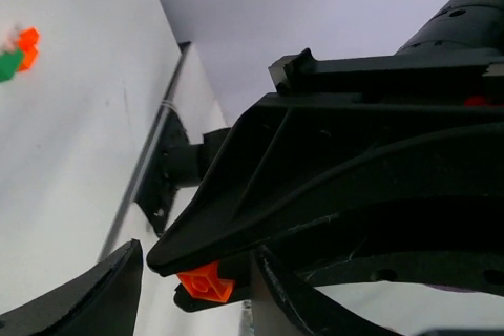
Does the small green brick located at column 3, row 66 appear on the left or right relative to the tool tip?
Answer:
Left.
How far does the hand need to go straight ahead to be even with the small green brick located at column 3, row 66?
Answer:
Approximately 21.4 cm.
